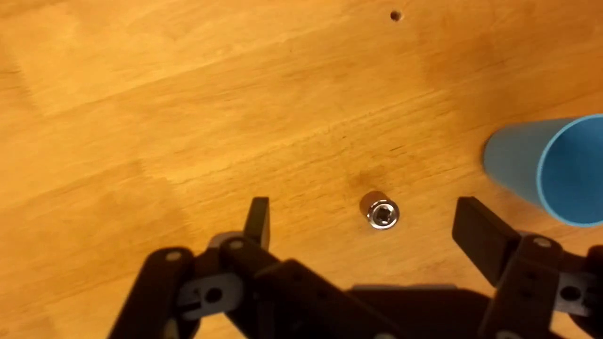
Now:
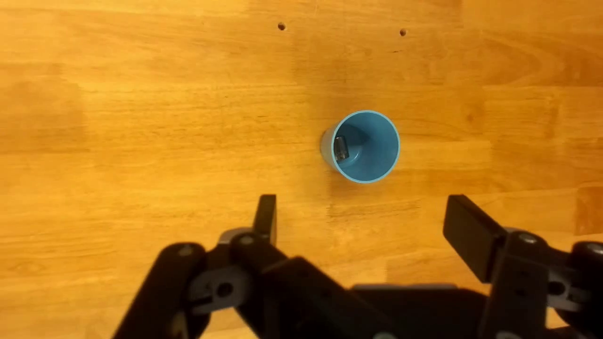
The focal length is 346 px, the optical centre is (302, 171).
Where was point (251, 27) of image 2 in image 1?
[354, 31]
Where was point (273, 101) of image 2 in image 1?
[407, 124]
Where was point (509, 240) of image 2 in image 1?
on the gripper
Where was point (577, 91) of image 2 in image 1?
out of view
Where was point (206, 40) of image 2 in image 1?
[299, 71]
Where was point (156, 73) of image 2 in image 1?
[250, 135]
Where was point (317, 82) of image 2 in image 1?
[462, 78]
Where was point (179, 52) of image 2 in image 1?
[271, 98]
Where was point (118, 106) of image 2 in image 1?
[218, 189]
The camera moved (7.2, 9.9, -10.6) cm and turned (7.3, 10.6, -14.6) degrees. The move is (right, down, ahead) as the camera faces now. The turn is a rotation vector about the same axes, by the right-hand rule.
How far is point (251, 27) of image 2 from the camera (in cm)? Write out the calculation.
Same point in image 1: (354, 31)
Lens distortion: small
Corrected for the turn = (354, 31) rotated by (-7.3, -10.6, 14.6) degrees = (316, 90)
Disparity in x = 316 − 251 = 65 px
Pixels from centre = 316 − 302 = 14 px
Depth = (focal length × move right − pixels from centre × move ahead) ÷ disparity = (346 × 7.2 − 14 × (-10.6)) ÷ 65 = (2491.2 − (-148.4)) ÷ 65 = 2639.6 ÷ 65 = 40.6 cm
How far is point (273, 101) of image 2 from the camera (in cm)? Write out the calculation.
Same point in image 1: (407, 124)
Lens distortion: small
Corrected for the turn = (407, 124) rotated by (-7.3, -10.6, 14.6) degrees = (343, 188)
Disparity in y = 188 − 101 = 87 px
Pixels from centre = 188 − 171 = 17 px
Depth = (focal length × move down − pixels from centre × move ahead) ÷ disparity = (346 × 9.9 − 17 × (-10.6)) ÷ 87 = (3425.4 − (-180.2)) ÷ 87 = 3605.6 ÷ 87 = 41.4 cm
